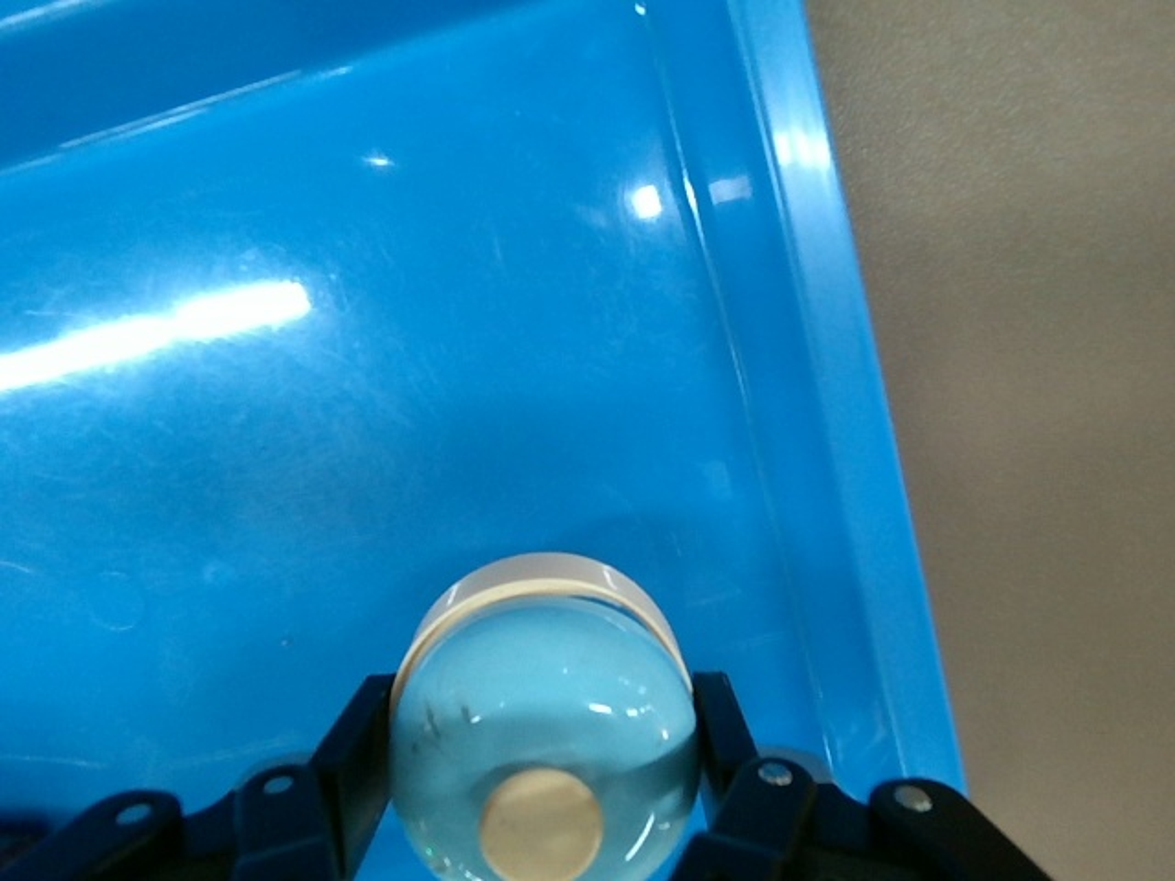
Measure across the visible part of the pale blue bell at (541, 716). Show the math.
Real span ~ 5.6 cm
Opposite edges: (390, 716), (696, 716)
Apparent span = 696 - 390 = 306 px
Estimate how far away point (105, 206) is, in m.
0.169
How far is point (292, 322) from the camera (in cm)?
17.3
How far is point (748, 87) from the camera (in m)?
0.137
